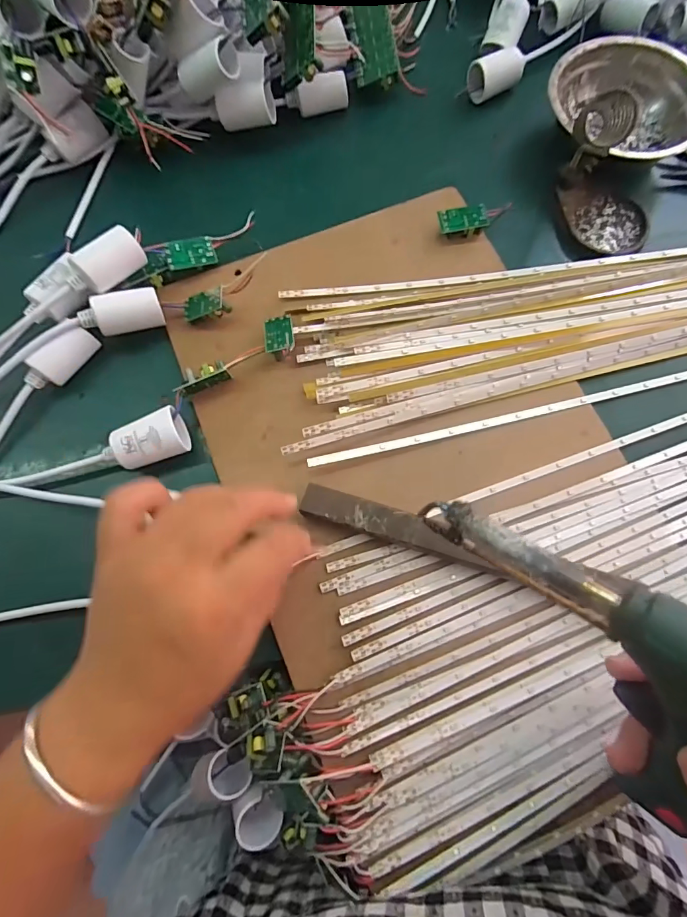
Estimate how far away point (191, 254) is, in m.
0.33
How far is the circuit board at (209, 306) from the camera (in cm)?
32.1
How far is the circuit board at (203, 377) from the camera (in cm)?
30.5
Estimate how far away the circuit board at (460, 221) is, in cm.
35.1
